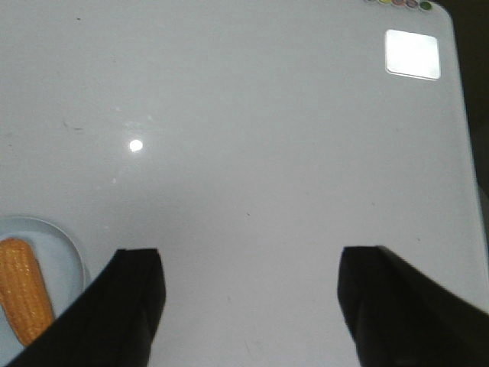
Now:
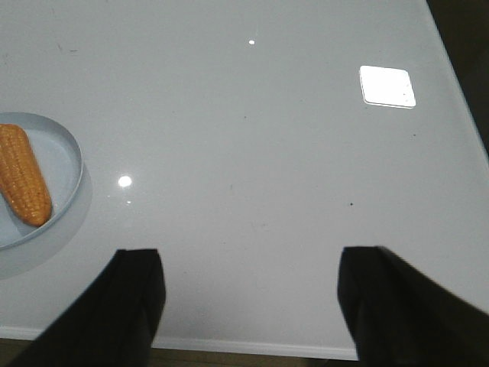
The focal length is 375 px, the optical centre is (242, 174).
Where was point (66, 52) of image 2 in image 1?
[71, 132]
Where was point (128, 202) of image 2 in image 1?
hidden
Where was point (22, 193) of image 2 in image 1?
[27, 326]
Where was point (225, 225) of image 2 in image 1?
[221, 350]
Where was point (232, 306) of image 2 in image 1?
out of view
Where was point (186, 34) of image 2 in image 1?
[194, 108]
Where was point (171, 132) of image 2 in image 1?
[174, 236]
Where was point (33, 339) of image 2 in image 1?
out of view
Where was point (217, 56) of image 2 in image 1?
[225, 136]
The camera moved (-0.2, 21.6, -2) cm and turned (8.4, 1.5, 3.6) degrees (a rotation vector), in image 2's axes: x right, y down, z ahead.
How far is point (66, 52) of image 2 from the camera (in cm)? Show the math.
In image 1: (71, 132)
Lens distortion: small
With the camera's turn undone = (71, 132) rotated by (-8.4, -1.5, -3.6) degrees = (59, 198)
Shift in y = 198 - 52 = 146 px
Pixels from centre = 198 - 174 = 24 px
Depth = (focal length × move down - pixels from centre × move ahead) / shift = (375 × 21.6 - 24 × (-2)) / 146 = (8100 - (-48)) / 146 = 8148 / 146 = 55.8 cm
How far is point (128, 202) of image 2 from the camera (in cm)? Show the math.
In image 1: hidden, so can't triangulate
Estimated depth ≈ 43.8 cm
